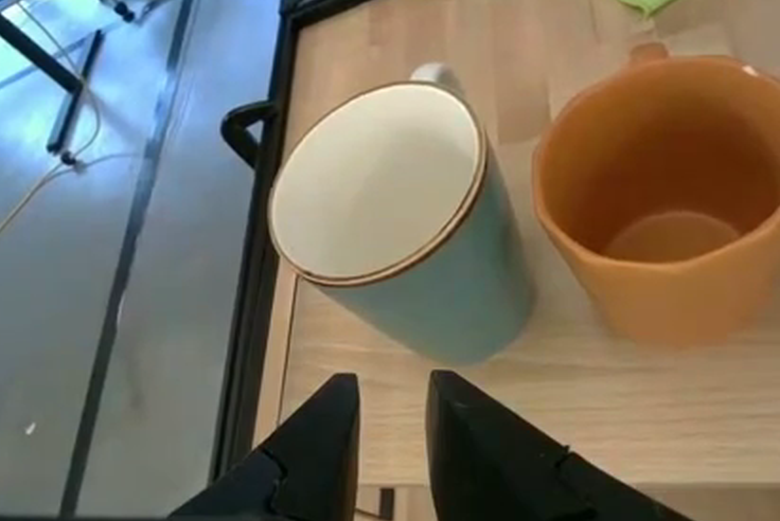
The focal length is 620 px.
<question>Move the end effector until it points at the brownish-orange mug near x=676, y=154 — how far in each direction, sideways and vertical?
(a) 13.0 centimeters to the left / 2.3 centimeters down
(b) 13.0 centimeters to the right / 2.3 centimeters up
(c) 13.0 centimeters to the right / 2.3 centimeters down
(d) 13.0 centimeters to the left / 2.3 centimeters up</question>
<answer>(b) 13.0 centimeters to the right / 2.3 centimeters up</answer>
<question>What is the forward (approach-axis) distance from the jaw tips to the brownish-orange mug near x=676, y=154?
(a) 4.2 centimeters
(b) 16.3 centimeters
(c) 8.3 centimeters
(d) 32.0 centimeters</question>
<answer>(b) 16.3 centimeters</answer>
